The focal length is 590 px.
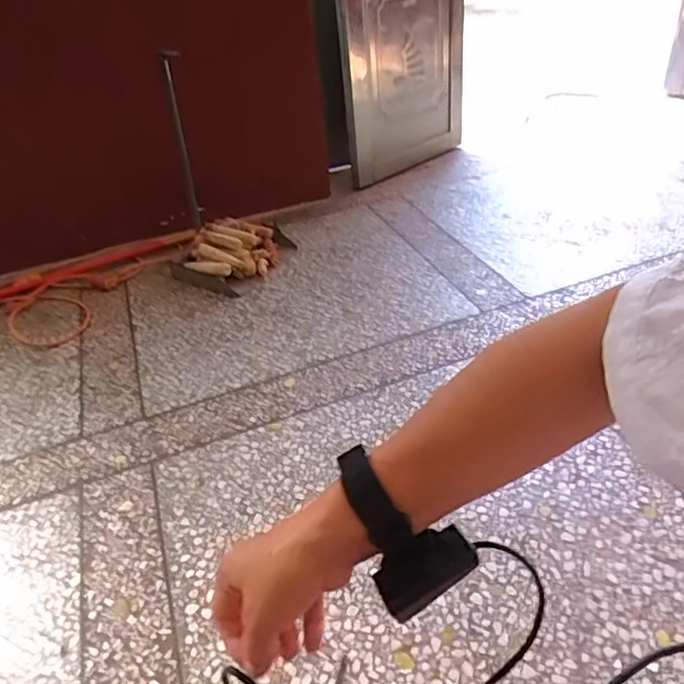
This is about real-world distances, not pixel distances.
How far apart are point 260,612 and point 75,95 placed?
1.572 m

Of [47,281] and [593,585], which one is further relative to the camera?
[47,281]

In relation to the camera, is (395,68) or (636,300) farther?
(395,68)

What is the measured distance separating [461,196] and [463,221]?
0.221 metres

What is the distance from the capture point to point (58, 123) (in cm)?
160.3

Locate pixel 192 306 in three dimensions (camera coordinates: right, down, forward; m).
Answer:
(-0.425, -0.101, 1.670)

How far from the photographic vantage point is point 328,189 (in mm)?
2237

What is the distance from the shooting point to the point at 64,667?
881mm

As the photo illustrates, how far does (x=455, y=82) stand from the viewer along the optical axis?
2.180m

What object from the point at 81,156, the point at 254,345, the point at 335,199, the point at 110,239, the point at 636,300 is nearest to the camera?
the point at 636,300

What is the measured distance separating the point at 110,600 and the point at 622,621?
2.609 ft

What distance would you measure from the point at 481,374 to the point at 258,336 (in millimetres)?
1218

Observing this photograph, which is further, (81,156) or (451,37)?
(451,37)

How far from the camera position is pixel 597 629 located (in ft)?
2.795

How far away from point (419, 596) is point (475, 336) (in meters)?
1.117

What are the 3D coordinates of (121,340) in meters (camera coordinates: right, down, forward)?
(-0.584, -0.004, 1.555)

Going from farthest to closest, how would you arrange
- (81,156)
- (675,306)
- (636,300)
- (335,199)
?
1. (335,199)
2. (81,156)
3. (636,300)
4. (675,306)

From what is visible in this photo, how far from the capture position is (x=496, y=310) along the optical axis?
1.500 metres

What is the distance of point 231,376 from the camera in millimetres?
1400

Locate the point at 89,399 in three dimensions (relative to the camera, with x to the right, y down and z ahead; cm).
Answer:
(-59.3, 13.4, 137.9)

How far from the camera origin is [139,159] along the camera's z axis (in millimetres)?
1709

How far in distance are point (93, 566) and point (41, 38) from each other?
123.8 centimetres

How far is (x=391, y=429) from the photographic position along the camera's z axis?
1.219 metres
